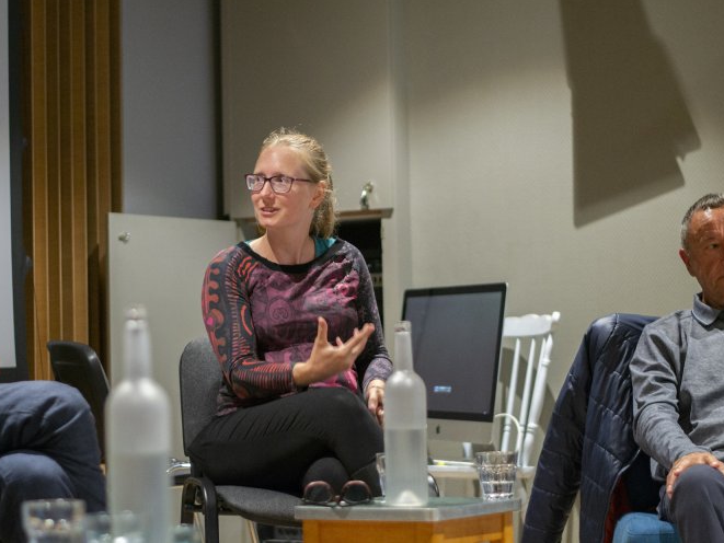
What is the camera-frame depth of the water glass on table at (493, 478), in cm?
368.9
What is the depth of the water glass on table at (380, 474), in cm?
343.3
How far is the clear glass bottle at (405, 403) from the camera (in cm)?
327.2
